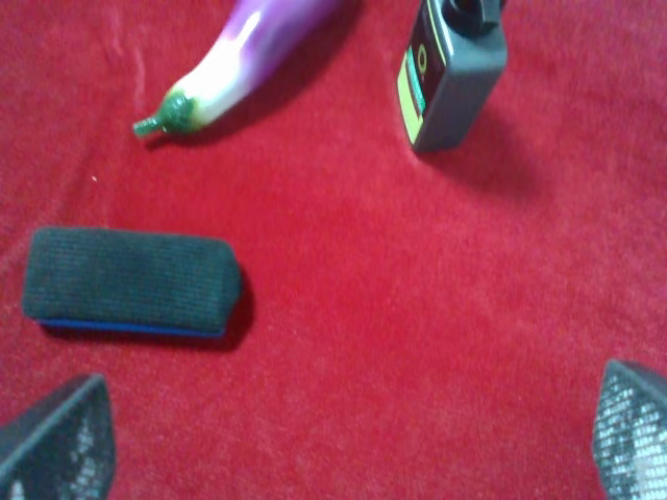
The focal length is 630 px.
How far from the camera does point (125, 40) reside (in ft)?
1.450

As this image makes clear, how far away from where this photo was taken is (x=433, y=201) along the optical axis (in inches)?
16.83

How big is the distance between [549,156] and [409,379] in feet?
0.627

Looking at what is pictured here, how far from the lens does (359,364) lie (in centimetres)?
38.5

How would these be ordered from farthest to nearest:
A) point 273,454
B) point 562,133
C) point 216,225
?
point 562,133, point 216,225, point 273,454

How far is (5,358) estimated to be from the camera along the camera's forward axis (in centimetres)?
36.4

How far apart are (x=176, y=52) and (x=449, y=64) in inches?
7.87

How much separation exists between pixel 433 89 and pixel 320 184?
97 millimetres

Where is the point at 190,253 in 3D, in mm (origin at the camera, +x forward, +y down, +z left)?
(366, 1, 84)

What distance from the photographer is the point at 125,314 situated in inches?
13.93

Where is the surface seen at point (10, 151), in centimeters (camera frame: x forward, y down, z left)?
(40.6, -6.3, 20.6)

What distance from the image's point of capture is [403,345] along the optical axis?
392 millimetres

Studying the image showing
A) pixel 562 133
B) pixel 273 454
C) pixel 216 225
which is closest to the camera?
pixel 273 454

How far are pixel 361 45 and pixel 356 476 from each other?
296 mm

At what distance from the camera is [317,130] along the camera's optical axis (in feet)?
1.430

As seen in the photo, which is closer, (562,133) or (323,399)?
(323,399)

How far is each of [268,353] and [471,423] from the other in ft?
0.420

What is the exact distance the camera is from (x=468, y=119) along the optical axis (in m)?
0.404

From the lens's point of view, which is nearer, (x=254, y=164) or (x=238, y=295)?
(x=238, y=295)

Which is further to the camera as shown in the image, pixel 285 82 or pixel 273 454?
pixel 285 82

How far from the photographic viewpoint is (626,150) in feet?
1.507

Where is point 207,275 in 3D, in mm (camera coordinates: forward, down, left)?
(363, 14, 73)

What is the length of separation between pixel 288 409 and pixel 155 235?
0.127 meters
